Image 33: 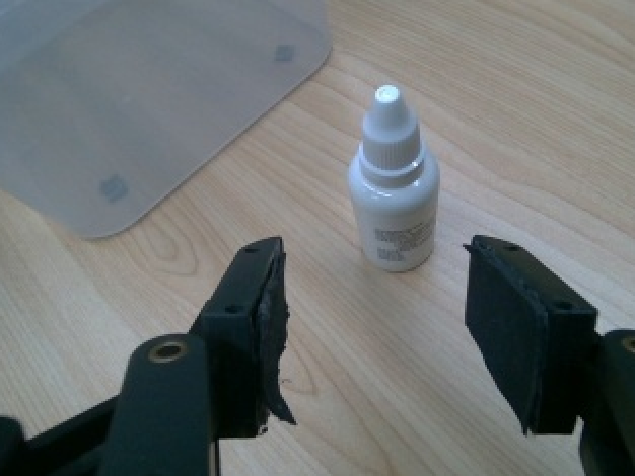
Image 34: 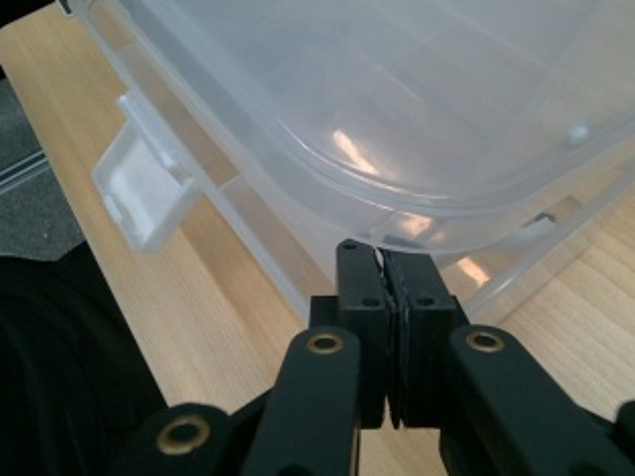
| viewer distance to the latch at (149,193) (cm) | 22.9 |
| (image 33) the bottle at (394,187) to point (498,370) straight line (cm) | 6.5 |
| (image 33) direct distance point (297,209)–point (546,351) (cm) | 14.4 |
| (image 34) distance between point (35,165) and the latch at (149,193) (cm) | 131.6 |
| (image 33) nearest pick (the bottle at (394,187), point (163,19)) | bottle at (394,187) |
